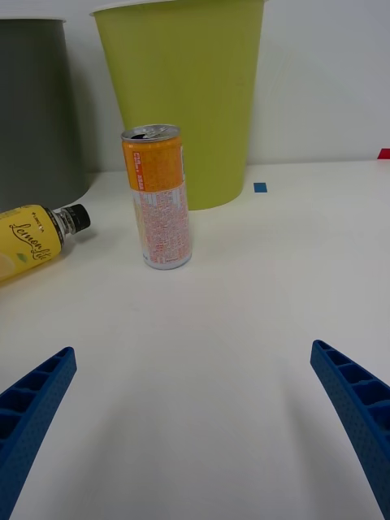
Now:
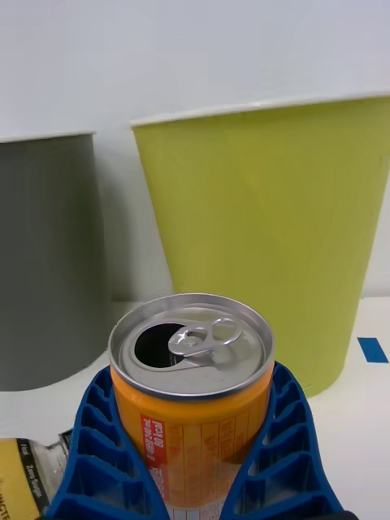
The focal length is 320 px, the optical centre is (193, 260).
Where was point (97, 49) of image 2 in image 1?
out of view
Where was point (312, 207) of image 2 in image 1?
[201, 68]
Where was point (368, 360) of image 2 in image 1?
[256, 191]
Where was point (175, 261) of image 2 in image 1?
[126, 112]
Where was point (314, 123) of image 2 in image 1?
[197, 12]
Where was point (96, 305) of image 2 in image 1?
[74, 159]
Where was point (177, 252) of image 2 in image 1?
[127, 104]
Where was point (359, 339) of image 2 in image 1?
[254, 183]
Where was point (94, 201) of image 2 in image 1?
[68, 78]
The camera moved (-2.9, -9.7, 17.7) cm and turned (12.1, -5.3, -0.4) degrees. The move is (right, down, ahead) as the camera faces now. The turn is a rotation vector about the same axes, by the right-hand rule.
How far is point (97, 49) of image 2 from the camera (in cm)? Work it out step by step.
Same point in image 1: out of view, so can't triangulate
Depth ≈ 33.7 cm
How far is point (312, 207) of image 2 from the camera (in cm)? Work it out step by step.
Same point in image 1: (201, 68)
Lens distortion: small
Corrected for the turn = (201, 68) rotated by (-12.1, 5.3, 0.4) degrees = (230, 150)
Parallax in x = 230 - 312 = -82 px
Pixels from centre = 230 - 193 = 37 px
Depth = (focal length · move right - pixels from centre · move ahead) / parallax = (320 · (-2.9) - 37 · 17.7) / (-82) = (-928 - 654.9) / (-82) = -1582.9 / (-82) = 19.3 cm
